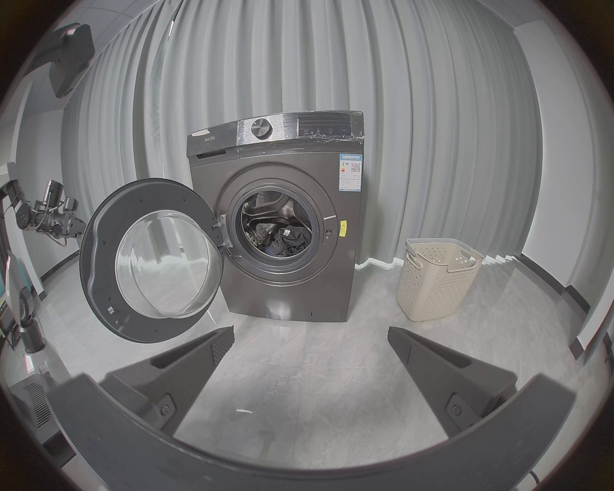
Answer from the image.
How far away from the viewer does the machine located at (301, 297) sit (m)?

approx. 0.682 m

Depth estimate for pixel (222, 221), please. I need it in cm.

approx. 56.4 cm

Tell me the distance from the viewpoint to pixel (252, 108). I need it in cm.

approx. 81.2 cm

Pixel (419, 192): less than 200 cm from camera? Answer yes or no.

yes

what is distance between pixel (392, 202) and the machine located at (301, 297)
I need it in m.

approx. 0.861 m

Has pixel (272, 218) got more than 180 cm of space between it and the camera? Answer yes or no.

no

